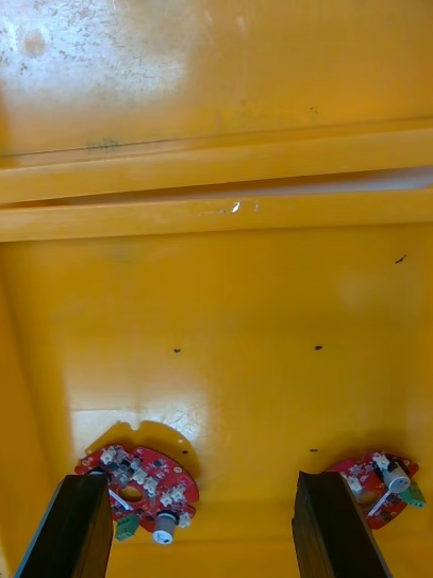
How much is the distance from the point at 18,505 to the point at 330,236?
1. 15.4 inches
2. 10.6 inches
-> 2. 10.6 inches
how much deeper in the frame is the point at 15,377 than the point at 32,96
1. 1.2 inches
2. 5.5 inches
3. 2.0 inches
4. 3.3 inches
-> 3. 2.0 inches
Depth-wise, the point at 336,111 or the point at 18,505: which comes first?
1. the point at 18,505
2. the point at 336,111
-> 2. the point at 336,111
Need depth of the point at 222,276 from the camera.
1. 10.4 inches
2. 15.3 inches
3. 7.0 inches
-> 1. 10.4 inches
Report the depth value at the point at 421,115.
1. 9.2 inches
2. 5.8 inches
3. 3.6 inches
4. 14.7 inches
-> 1. 9.2 inches
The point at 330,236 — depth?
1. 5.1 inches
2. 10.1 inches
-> 2. 10.1 inches
